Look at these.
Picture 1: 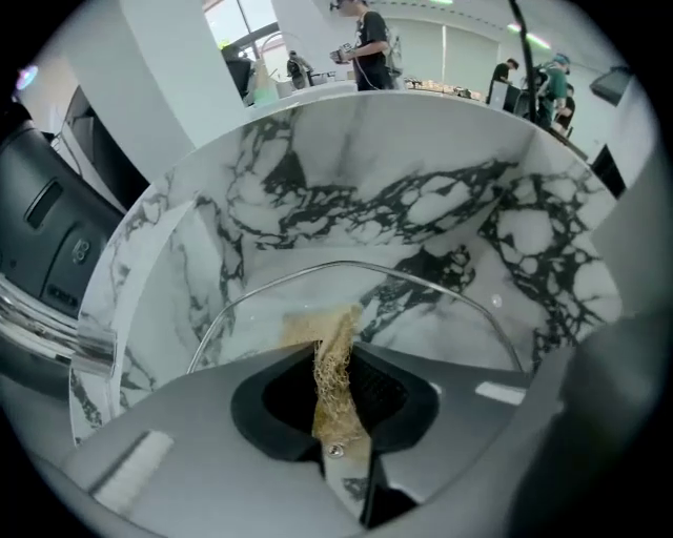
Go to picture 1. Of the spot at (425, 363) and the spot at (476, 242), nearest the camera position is the spot at (425, 363).
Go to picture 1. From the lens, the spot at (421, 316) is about 6 inches away.
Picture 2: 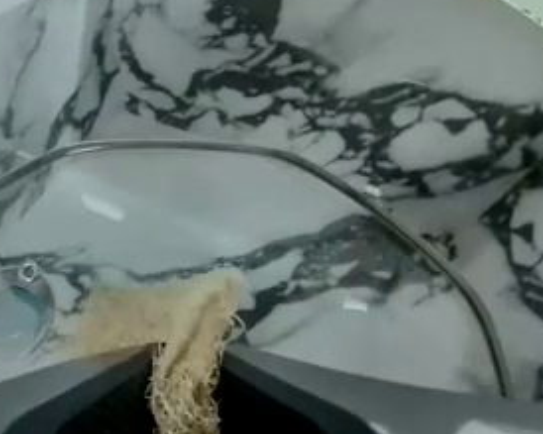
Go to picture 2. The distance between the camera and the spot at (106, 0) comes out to 6 inches.
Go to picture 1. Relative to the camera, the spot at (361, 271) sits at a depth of 8 inches.
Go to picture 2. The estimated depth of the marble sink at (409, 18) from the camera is 6 inches.
